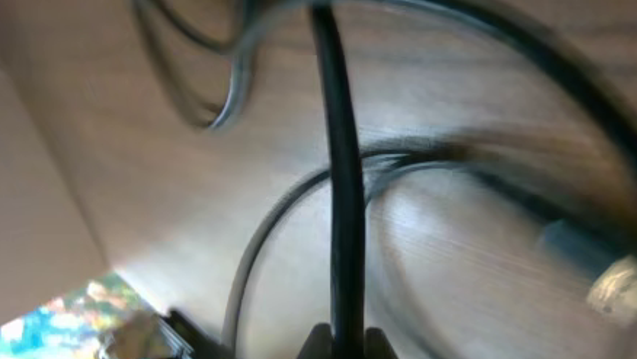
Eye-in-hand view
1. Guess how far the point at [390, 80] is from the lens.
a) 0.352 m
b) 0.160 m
b) 0.160 m
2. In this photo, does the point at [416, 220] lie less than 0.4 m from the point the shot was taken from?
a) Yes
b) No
a) Yes
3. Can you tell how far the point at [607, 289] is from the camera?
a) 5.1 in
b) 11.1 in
a) 5.1 in
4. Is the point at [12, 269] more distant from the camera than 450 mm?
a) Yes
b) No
a) Yes
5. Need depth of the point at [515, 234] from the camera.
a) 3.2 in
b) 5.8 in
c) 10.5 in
b) 5.8 in
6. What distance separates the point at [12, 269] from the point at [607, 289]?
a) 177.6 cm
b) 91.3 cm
b) 91.3 cm
